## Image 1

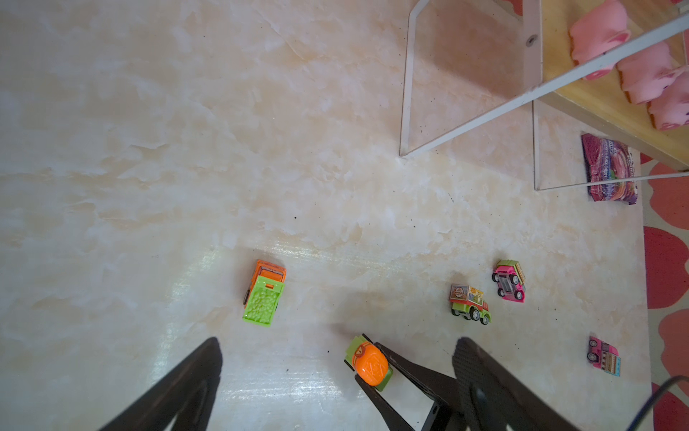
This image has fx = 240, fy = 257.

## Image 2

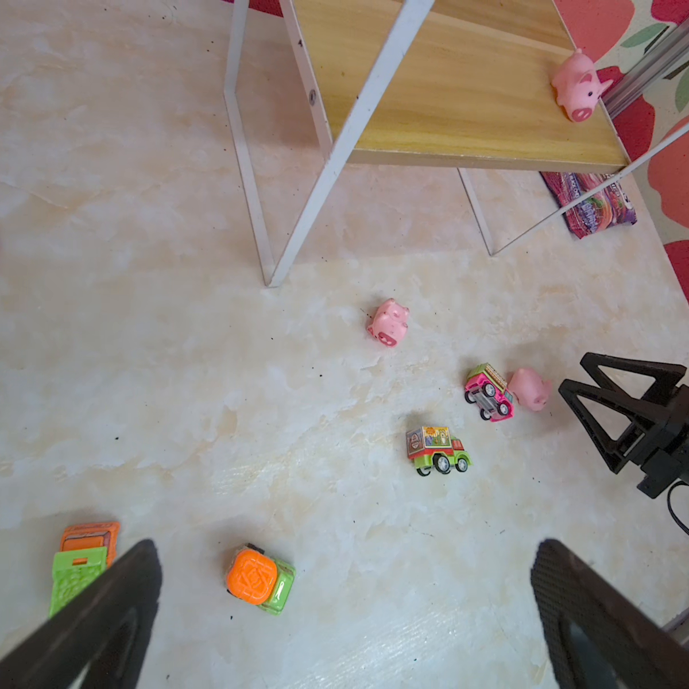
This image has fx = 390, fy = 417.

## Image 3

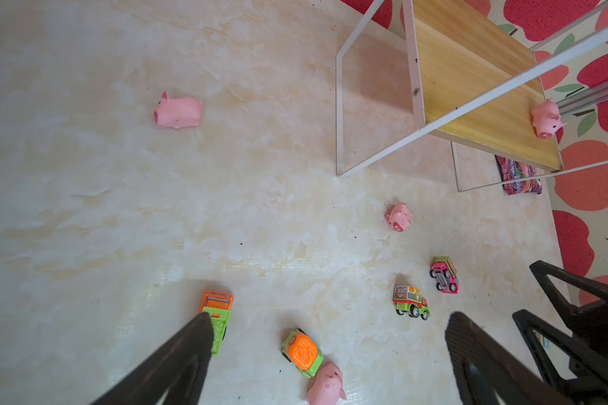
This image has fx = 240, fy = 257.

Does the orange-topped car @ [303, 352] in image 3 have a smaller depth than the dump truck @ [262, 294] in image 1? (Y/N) N
